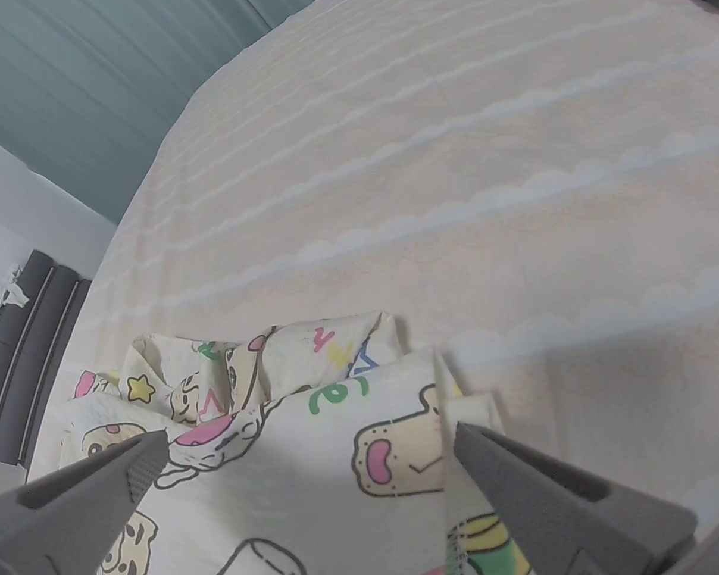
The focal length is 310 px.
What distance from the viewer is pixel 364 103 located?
27.2 cm

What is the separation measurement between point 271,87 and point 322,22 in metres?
0.289

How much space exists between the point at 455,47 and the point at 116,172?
6.630 ft

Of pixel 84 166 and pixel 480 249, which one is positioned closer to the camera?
pixel 480 249

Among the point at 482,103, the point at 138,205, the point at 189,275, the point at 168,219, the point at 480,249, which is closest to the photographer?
the point at 480,249

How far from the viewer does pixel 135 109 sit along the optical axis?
1171mm

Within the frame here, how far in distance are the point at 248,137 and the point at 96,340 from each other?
1.185 ft

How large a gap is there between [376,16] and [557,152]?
455 mm

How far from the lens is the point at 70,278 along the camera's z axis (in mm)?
1381

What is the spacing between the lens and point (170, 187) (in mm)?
459

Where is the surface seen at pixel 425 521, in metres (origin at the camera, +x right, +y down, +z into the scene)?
(0.022, 0.069, 0.080)

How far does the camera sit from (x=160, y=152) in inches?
27.28

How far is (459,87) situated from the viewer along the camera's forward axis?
219 mm

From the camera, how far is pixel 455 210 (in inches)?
6.67

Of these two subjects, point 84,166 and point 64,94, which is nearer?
point 64,94

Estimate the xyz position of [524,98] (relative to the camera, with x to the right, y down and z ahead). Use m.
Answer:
(0.118, -0.127, 0.183)

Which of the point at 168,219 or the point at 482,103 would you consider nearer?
the point at 482,103

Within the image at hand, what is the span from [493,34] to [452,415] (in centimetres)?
32.7

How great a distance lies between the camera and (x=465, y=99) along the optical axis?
21.0 cm

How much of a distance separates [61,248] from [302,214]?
2115 mm

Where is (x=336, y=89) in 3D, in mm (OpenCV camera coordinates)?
(-20, -230, 320)

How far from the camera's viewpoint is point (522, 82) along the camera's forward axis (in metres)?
0.190

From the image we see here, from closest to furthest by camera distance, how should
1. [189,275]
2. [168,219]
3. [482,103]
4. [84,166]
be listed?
1. [482,103]
2. [189,275]
3. [168,219]
4. [84,166]
